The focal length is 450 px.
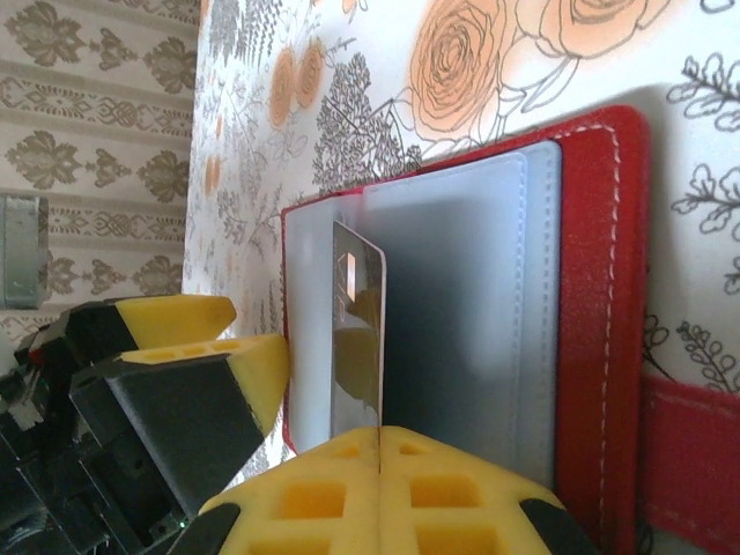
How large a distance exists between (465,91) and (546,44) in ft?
0.078

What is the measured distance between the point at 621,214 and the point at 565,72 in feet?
0.105

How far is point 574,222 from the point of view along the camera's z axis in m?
0.074

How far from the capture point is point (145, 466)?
148 millimetres

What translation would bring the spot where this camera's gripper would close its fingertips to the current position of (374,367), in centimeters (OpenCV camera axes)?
(-0.1, -1.7, 0.0)

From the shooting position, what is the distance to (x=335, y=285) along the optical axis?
133mm

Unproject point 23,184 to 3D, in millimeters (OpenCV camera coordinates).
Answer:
(-415, -110, 529)

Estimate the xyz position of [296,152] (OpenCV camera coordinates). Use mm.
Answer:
(-36, -59, 211)

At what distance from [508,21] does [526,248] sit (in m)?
0.052

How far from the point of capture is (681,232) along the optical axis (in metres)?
0.065

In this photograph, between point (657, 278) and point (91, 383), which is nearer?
point (657, 278)

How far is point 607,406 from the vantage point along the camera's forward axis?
7.0cm

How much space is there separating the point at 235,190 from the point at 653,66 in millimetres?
290

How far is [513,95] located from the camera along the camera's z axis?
9.4cm

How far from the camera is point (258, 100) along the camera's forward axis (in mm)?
274

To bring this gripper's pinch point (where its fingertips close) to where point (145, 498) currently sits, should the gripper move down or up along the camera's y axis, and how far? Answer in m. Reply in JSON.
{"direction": "down", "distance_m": 0.039}

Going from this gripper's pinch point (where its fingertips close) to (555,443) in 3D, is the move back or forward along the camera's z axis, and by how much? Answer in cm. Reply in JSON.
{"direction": "back", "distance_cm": 1.8}

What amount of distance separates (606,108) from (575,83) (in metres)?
0.011

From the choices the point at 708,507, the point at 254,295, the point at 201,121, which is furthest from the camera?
the point at 201,121

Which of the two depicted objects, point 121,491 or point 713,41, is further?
point 121,491

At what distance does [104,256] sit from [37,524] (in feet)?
1.599

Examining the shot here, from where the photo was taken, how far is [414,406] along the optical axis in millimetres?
106

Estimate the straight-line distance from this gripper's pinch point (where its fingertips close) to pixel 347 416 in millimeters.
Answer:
23

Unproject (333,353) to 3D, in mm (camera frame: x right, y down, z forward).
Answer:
(-12, 23, 135)

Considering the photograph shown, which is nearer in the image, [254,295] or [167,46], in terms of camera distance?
[254,295]

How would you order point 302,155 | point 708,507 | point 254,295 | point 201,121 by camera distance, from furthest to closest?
point 201,121
point 254,295
point 302,155
point 708,507

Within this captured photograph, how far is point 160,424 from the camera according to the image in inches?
5.69
